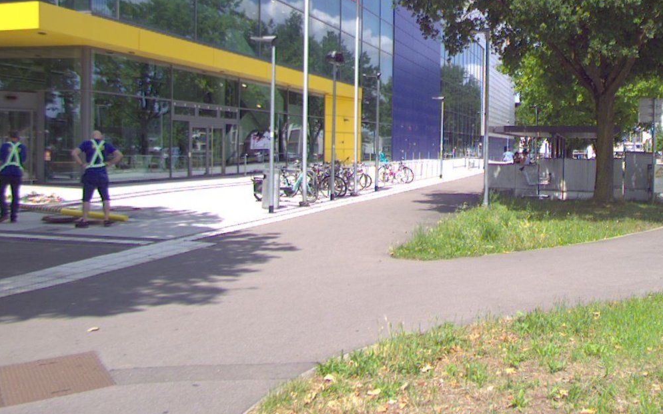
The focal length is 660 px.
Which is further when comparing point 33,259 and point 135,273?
point 33,259

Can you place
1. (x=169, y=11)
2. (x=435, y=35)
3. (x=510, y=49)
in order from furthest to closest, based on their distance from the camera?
(x=169, y=11), (x=510, y=49), (x=435, y=35)

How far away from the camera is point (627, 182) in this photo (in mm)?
20783

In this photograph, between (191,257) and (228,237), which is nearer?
(191,257)

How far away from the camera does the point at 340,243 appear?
1154cm

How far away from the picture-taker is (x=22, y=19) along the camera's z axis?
19.3 meters

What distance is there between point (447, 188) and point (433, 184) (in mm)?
2069

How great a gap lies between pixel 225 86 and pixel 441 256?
158ft

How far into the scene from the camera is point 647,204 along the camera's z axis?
674 inches

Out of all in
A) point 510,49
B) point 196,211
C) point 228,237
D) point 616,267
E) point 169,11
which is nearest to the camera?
point 616,267

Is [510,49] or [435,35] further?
[510,49]

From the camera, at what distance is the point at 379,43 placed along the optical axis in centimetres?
4710

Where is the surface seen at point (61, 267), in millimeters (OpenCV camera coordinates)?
(-3532, 750, 9510)

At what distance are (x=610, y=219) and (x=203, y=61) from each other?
18190 mm

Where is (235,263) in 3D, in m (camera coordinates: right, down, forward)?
(-1.28, 0.74, 9.54)

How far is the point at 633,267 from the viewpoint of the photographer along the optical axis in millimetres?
8335

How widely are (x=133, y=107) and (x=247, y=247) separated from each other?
141 feet

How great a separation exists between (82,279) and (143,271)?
739mm

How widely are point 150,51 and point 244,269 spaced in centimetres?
1636

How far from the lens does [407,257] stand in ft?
33.0

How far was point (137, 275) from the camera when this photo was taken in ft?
28.8

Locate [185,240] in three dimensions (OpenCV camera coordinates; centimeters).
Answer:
(-244, 53, 1189)

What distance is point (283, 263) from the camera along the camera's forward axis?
9.49 metres
